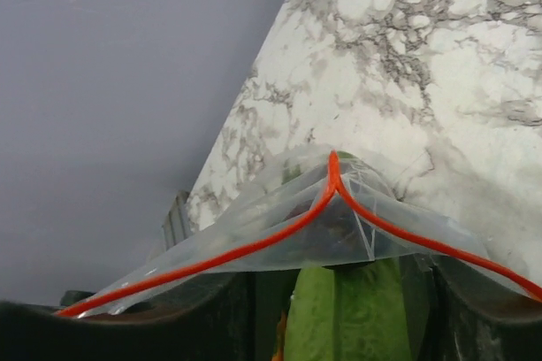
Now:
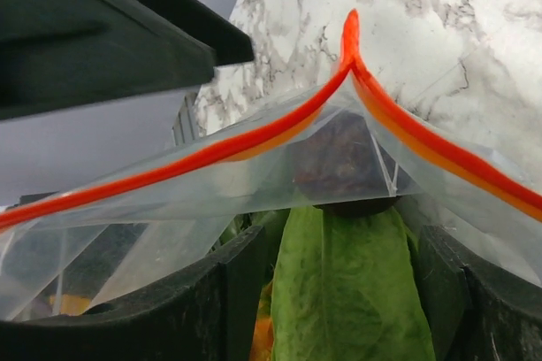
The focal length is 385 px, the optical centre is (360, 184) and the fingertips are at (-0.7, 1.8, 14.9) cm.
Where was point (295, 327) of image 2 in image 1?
out of view
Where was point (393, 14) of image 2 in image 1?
[369, 117]
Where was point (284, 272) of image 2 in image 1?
[296, 317]
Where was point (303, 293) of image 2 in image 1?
[314, 338]
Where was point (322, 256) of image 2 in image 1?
[332, 306]
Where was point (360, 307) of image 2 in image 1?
[362, 354]
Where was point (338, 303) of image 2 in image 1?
[344, 349]
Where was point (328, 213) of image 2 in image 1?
[336, 270]
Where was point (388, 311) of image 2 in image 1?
[384, 354]
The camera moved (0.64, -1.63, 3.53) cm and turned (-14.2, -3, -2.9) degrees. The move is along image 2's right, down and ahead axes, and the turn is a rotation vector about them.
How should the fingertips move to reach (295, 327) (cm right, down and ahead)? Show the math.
Match in image 1: out of view, so can't triangulate
Estimated depth ≈ 13.7 cm
Right of the camera = (x - centre x) * depth / focal length = (295 - 360) * 13.7 / 385 = -2.3 cm
Down from the camera = (y - centre y) * depth / focal length = (327 - 184) * 13.7 / 385 = 5.1 cm
Offset = (right, down, depth) - fingertips = (-2.3, 5.1, 13.7) - (-0.7, 1.8, 14.9) = (-1.6, 3.3, -1.2) cm
Is that point where the fingertips would close? maybe
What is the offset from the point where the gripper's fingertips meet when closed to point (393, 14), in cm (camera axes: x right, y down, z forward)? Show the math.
Match in image 1: (369, 117)
Lens distortion: small
With the camera's turn undone = (369, 117) rotated by (14.2, 3, 2.9) degrees = (397, 13)
Shift in x = 397 - 393 = 4 px, too small to triangulate
Estimated depth ≈ 23.5 cm
Right of the camera = (x - centre x) * depth / focal length = (393 - 360) * 23.5 / 385 = 2.0 cm
Down from the camera = (y - centre y) * depth / focal length = (14 - 184) * 23.5 / 385 = -10.4 cm
Offset = (right, down, depth) - fingertips = (2.0, -10.4, 23.5) - (-0.7, 1.8, 14.9) = (2.7, -12.2, 8.6) cm
Is that point where the fingertips would close? no
